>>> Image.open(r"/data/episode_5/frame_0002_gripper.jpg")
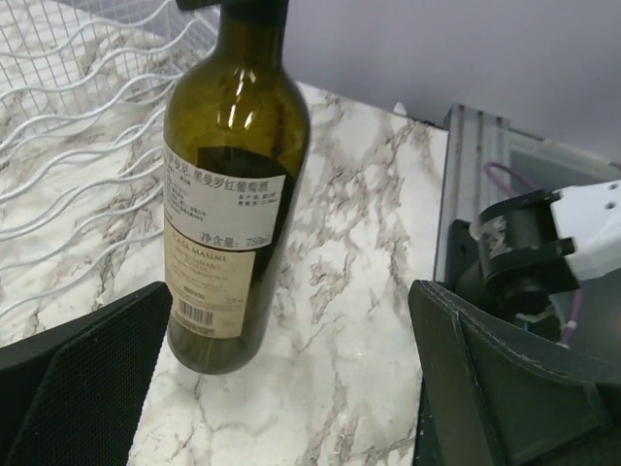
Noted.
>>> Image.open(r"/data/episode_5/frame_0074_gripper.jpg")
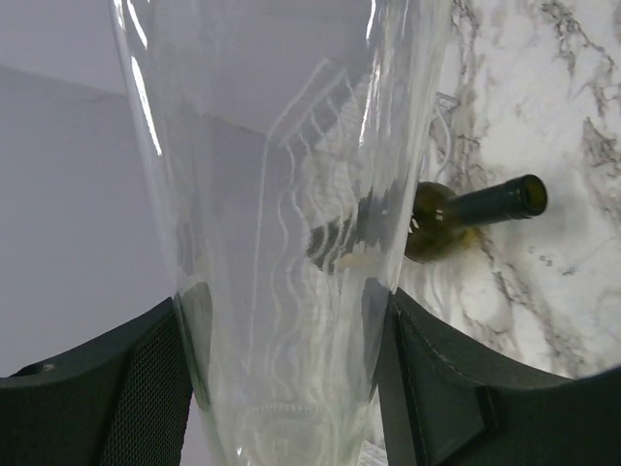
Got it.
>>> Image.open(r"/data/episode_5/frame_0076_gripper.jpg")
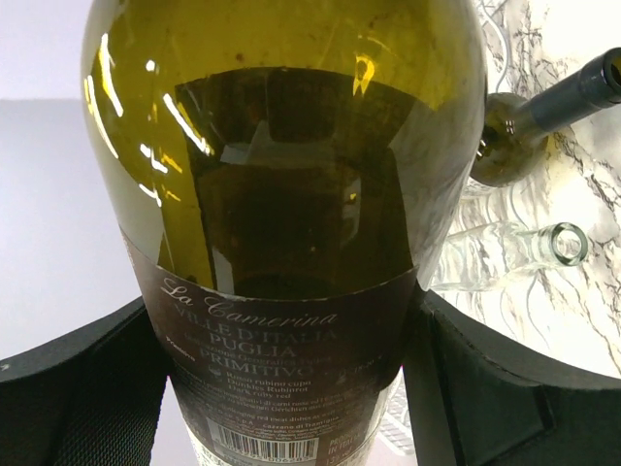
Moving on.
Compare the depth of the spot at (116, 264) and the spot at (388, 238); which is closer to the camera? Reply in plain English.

That's the spot at (388, 238).

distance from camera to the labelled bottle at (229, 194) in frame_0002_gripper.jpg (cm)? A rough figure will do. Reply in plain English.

Its depth is about 20 cm.

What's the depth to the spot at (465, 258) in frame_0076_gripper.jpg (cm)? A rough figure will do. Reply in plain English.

Somewhere near 46 cm.

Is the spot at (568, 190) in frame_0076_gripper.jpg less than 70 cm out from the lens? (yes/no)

Yes

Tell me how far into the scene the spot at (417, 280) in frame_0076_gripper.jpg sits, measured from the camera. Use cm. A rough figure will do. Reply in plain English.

8 cm.

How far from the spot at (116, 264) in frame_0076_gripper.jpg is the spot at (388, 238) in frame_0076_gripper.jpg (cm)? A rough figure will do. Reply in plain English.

67 cm or so.

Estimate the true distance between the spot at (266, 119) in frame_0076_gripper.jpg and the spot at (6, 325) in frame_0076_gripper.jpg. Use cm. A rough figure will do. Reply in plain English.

approx 70 cm

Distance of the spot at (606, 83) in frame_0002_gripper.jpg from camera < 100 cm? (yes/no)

Yes

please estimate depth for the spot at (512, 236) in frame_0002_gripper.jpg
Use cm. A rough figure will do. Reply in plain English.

Maybe 35 cm.

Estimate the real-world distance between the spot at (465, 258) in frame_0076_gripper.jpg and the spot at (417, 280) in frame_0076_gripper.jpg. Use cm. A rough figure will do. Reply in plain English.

About 40 cm, straight-line.

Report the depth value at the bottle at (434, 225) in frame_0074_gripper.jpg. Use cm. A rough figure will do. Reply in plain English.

35 cm from the camera.

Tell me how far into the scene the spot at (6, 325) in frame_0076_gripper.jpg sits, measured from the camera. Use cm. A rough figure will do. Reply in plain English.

Close to 59 cm.

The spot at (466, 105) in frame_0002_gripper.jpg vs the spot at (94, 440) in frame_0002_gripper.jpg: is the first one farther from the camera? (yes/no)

Yes

